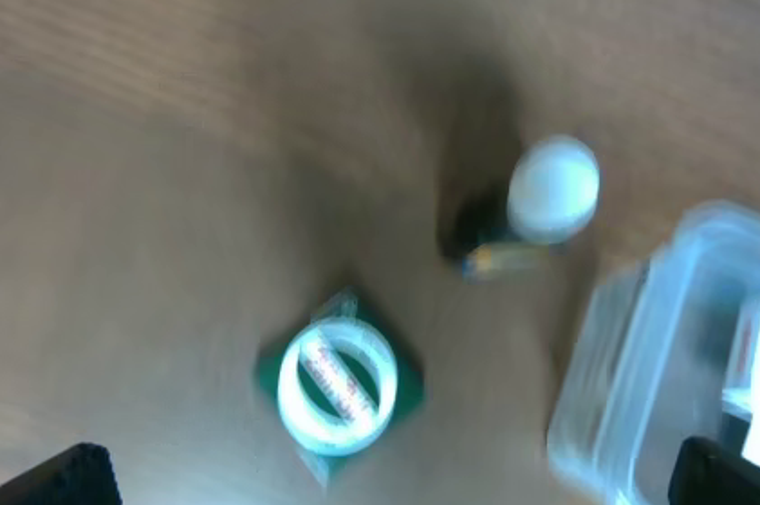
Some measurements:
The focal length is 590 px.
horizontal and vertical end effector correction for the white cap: right 66 millimeters, up 0 millimeters
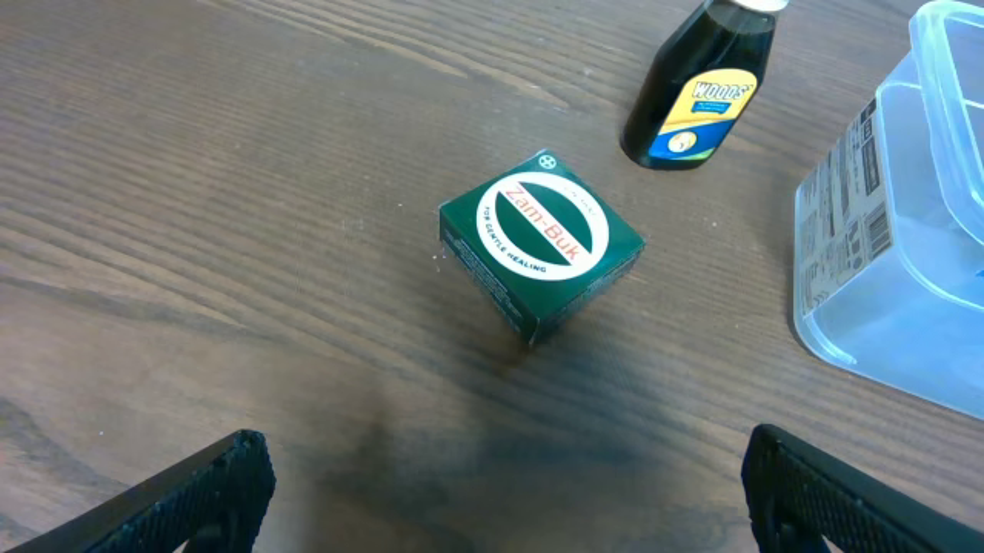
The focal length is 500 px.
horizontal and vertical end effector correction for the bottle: right 94 millimeters, up 56 millimeters
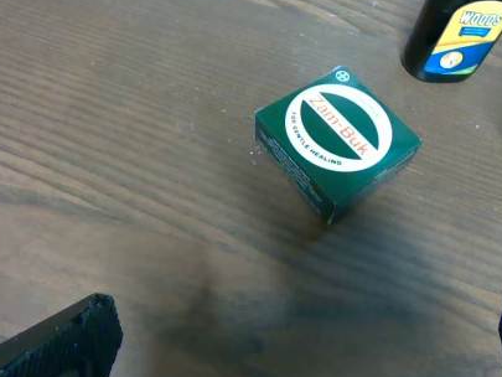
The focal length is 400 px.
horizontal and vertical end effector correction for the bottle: right 94 millimeters, up 55 millimeters
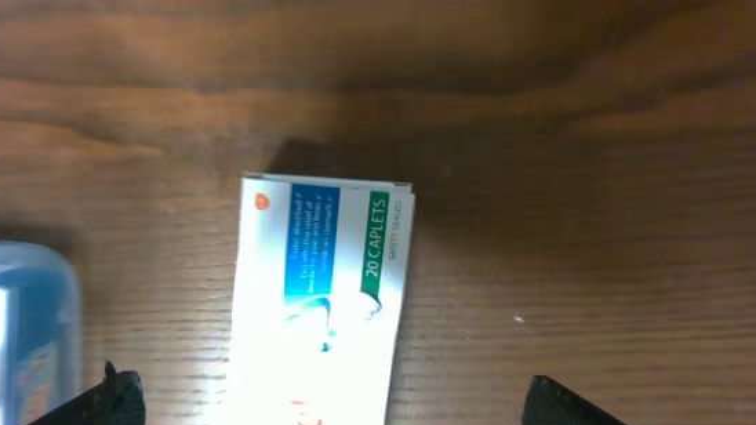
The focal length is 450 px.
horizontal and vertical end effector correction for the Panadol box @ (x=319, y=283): left 4 millimeters, up 11 millimeters
